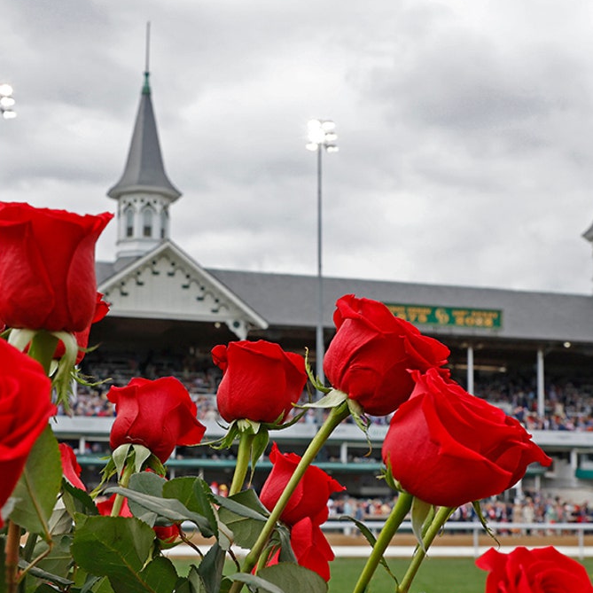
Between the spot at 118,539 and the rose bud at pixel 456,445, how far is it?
It comes to 14.6 cm.
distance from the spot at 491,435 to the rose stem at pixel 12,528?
They're about 19.9 cm apart.
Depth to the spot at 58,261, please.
It's 59.9 cm away.
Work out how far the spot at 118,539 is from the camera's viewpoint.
That's 62.4 cm.
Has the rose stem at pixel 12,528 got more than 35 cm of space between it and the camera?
Yes.
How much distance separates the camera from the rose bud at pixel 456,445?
I'd say 60.6 cm.
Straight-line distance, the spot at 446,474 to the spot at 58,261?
Somewhere around 18.2 cm.
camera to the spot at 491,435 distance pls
Looks like 62.3 cm.
